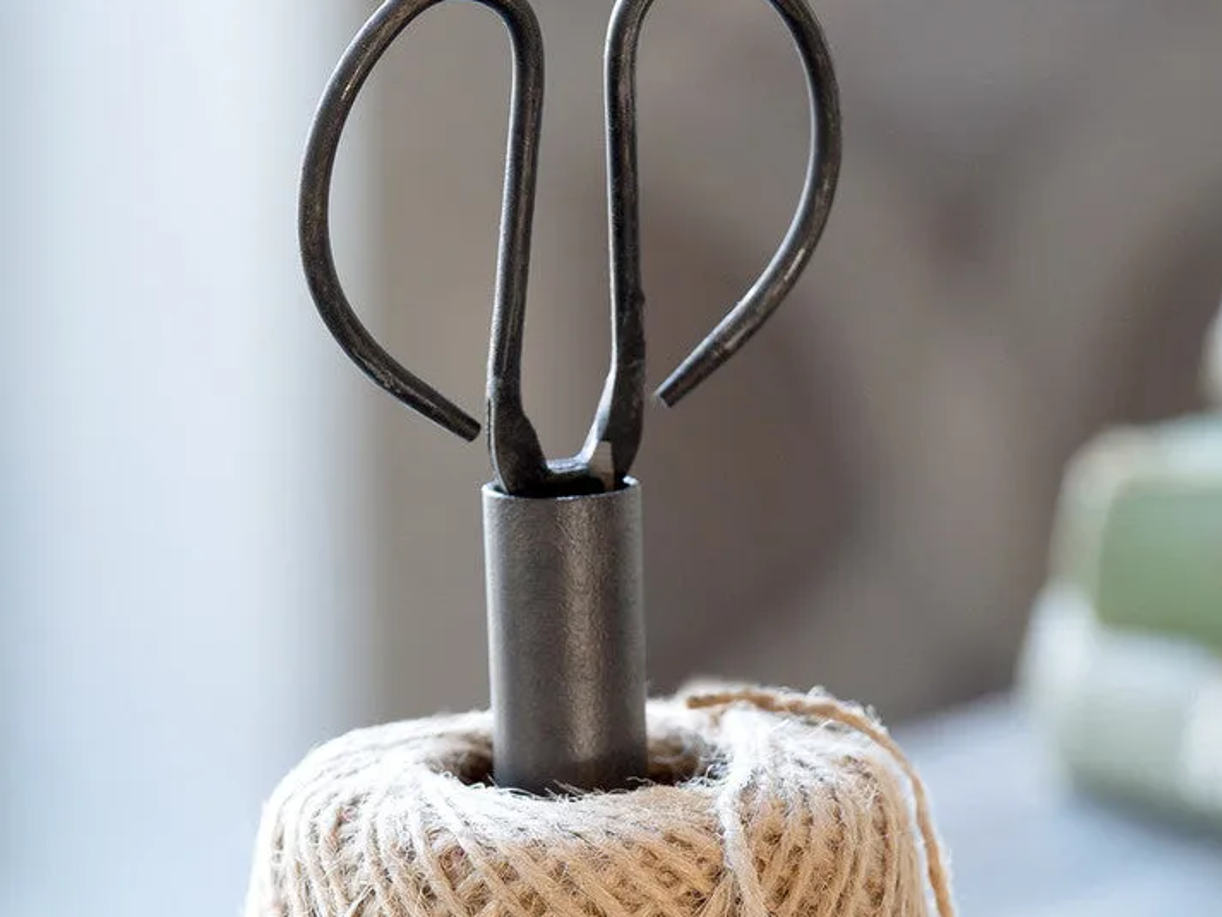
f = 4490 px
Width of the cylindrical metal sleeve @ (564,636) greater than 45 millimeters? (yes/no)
No
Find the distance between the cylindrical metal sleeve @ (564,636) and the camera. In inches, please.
I'd estimate 21.4 inches.
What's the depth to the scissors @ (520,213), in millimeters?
529 millimeters, roughly.
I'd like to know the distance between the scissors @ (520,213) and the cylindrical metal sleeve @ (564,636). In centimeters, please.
~5.2 centimeters
